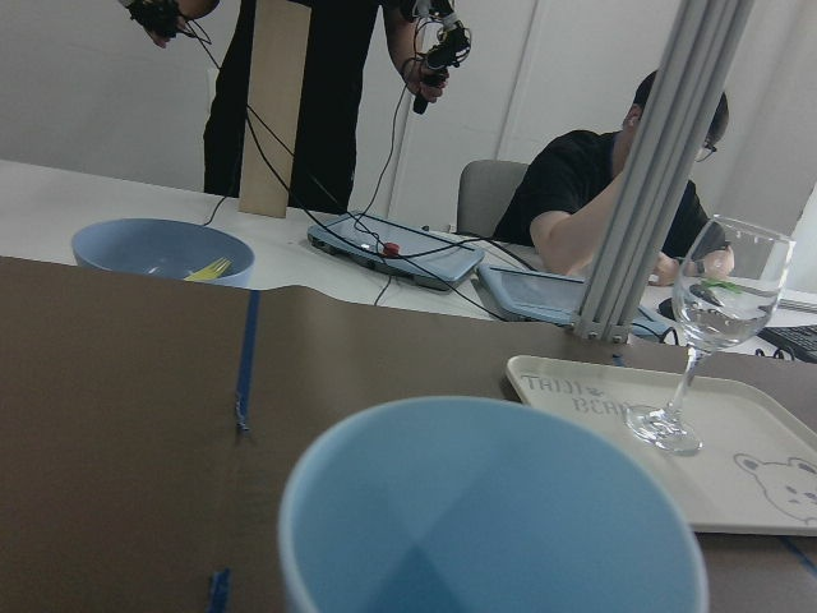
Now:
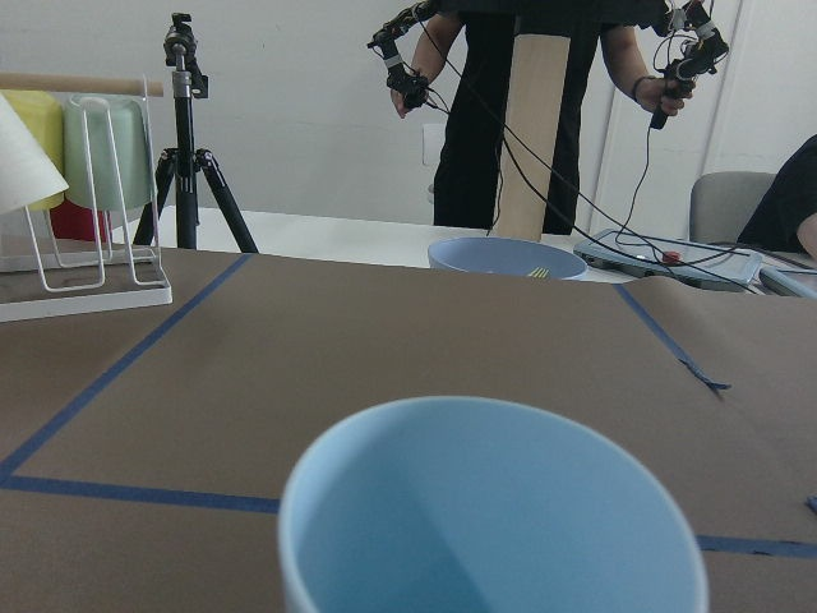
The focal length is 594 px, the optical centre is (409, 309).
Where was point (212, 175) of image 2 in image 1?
out of view
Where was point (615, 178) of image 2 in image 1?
[417, 149]
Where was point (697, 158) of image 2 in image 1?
[493, 140]
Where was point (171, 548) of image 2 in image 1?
out of view
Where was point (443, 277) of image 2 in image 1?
[51, 278]
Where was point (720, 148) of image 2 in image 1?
[514, 131]
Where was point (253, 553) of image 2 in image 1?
out of view
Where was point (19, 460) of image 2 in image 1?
out of view
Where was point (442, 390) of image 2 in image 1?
out of view
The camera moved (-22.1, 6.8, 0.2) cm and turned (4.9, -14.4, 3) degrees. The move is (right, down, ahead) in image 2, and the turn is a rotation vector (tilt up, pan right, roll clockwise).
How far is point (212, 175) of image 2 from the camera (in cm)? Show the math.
Match in image 1: out of view, so can't triangulate
Depth ≈ 80.2 cm
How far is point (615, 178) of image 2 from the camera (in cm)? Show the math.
Match in image 1: (417, 149)
Lens distortion: small
Without the rotation = (417, 149) rotated by (-4.9, 14.4, -3) degrees = (561, 194)
Parallax in x = 561 - 615 = -54 px
Pixels from centre = 561 - 409 = 152 px
Depth = (focal length × move right - pixels from centre × move ahead) / parallax = (594 × (-22.1) - 152 × 0.2) / (-54) = (-13127.4 - 30.4) / (-54) = -13157.8 / (-54) = 243.7 cm
